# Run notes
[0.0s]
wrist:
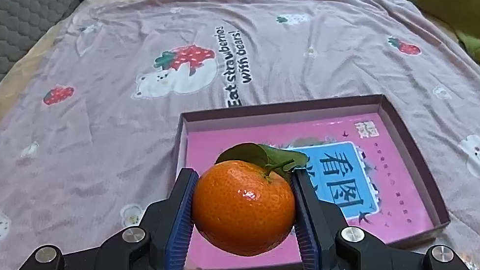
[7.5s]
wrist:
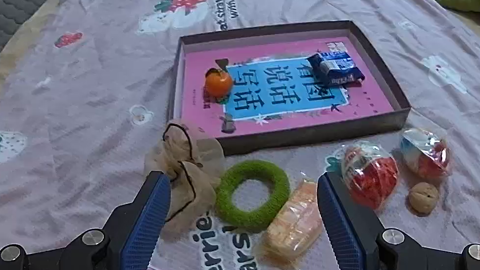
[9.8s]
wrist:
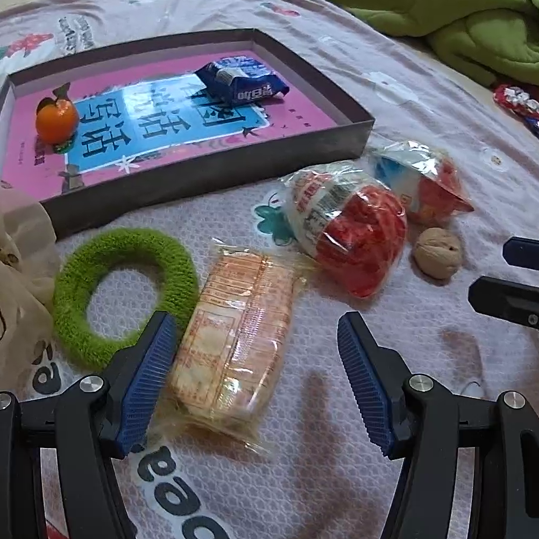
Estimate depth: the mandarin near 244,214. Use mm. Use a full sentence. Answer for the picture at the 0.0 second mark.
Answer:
The depth of the mandarin near 244,214 is 93 mm.
